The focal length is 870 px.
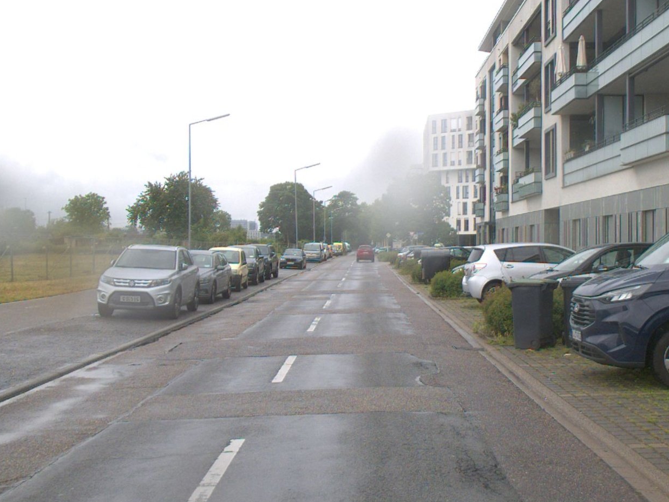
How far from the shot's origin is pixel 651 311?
30.9ft

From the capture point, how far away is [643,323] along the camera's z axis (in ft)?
30.9

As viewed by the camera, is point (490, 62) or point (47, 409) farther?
point (490, 62)

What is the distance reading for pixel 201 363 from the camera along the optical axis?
13.0 meters

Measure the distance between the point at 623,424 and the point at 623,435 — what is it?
533mm

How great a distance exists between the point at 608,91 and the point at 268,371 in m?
29.8

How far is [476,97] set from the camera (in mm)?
77531

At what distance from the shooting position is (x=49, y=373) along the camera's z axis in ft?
39.0

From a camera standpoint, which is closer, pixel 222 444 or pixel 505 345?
pixel 222 444

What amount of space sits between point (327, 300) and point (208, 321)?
23.8ft

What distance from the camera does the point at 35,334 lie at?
16646 mm

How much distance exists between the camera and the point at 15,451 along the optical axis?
290 inches

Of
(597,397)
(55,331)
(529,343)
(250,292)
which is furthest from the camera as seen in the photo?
(250,292)

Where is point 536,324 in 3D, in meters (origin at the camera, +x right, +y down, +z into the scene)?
(3.15, 1.09, 13.49)

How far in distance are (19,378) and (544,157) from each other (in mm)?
40672

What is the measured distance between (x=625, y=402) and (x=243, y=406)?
3.90 m

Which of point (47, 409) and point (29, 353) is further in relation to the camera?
point (29, 353)

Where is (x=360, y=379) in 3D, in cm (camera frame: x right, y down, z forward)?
(31, 148, 1051)

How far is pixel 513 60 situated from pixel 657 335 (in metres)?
52.4

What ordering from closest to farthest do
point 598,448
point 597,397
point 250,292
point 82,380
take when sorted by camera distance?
point 598,448 → point 597,397 → point 82,380 → point 250,292

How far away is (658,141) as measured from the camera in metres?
27.6

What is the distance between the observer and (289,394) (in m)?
9.45

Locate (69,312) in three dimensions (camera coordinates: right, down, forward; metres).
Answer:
(-6.57, 1.46, 22.16)
